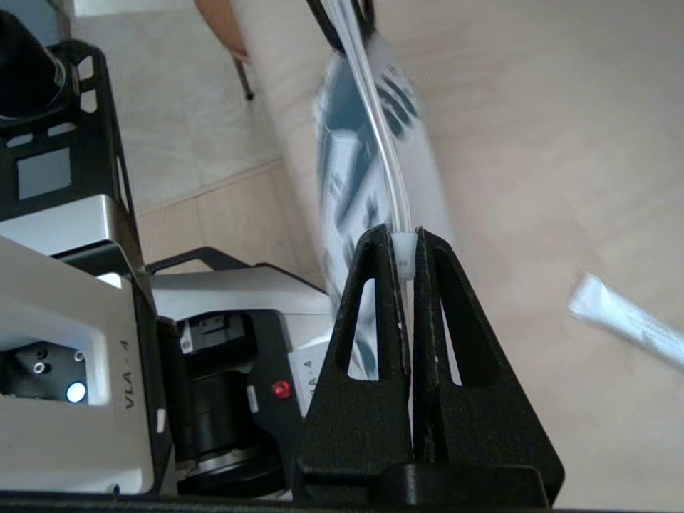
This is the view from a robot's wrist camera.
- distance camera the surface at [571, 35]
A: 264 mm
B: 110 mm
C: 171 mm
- A
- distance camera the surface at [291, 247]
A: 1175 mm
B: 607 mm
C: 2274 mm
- A
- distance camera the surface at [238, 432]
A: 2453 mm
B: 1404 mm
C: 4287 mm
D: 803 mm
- D
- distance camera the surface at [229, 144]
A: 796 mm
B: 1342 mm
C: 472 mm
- B
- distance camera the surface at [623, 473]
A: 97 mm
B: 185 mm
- B
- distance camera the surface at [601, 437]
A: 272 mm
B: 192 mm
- B
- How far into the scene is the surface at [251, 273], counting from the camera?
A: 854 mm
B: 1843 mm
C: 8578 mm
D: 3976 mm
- A
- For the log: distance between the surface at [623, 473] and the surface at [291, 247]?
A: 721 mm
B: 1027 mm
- B
